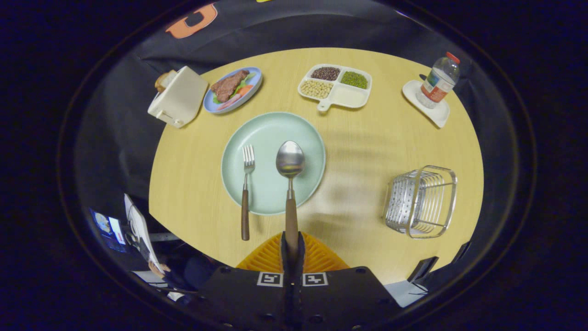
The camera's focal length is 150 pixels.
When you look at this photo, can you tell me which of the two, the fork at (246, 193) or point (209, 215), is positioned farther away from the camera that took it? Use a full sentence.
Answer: Measured from the camera, the farther of the fork at (246, 193) and point (209, 215) is point (209, 215).
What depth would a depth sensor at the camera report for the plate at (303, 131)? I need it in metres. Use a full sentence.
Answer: From where the picture was taken, the plate at (303, 131) is about 0.268 metres away.
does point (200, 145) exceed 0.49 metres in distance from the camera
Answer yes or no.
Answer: No.
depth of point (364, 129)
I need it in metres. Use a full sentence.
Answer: The range from the camera to point (364, 129) is 0.257 metres.
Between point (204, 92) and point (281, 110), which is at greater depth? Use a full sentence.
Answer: Between point (204, 92) and point (281, 110), the more distant from the lens is point (204, 92).
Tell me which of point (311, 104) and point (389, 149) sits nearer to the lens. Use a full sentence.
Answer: In the depth comparison of point (311, 104) and point (389, 149), the closer one is point (389, 149).
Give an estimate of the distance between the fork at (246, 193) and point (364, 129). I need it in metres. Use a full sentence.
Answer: distance from the fork at (246, 193) to point (364, 129) is roughly 0.256 metres
